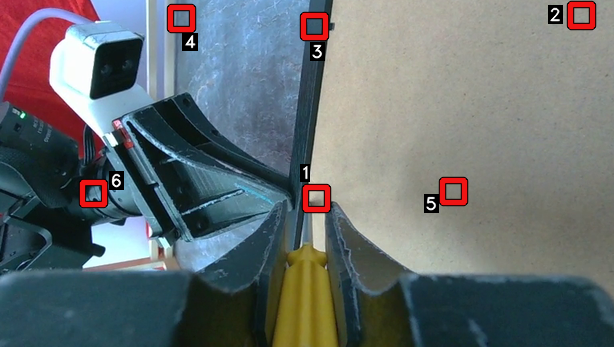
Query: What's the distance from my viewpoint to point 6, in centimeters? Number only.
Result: 27.0
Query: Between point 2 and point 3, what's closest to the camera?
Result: point 2
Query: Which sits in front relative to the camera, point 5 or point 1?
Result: point 5
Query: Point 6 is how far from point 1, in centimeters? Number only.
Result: 17.9
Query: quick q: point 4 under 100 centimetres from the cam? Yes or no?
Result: yes
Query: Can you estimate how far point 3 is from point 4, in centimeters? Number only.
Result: 41.2
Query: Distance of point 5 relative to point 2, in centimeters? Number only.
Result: 7.2
